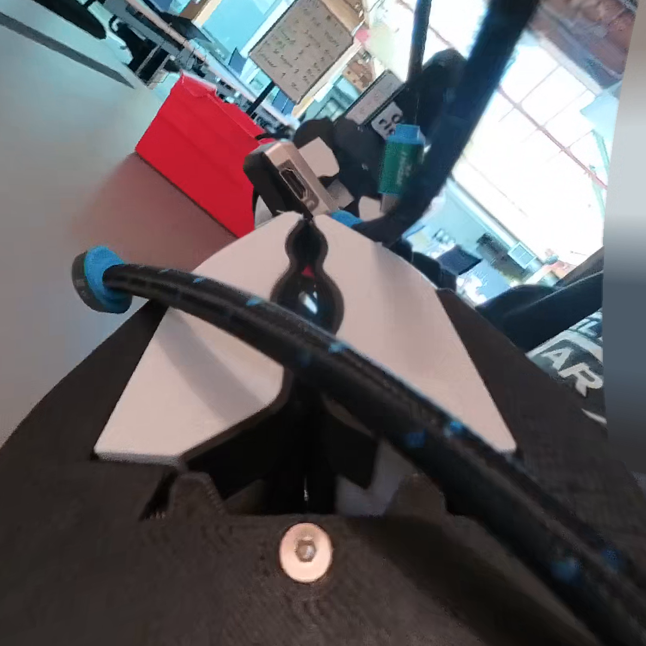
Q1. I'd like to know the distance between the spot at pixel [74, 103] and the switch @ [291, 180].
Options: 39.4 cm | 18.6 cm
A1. 39.4 cm

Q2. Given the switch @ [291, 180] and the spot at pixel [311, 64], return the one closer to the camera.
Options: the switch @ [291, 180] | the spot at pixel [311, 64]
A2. the switch @ [291, 180]

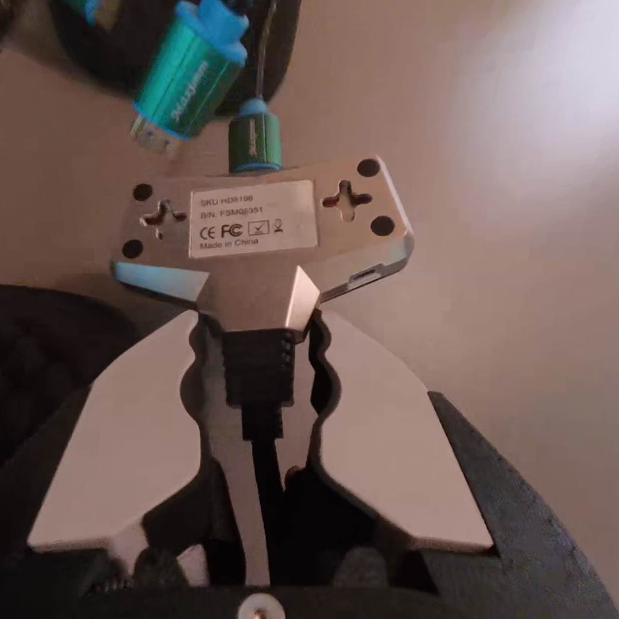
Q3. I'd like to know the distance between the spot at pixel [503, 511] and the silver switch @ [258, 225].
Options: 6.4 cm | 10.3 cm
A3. 10.3 cm

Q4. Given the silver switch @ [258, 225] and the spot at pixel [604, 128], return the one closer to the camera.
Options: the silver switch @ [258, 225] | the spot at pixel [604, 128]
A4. the silver switch @ [258, 225]

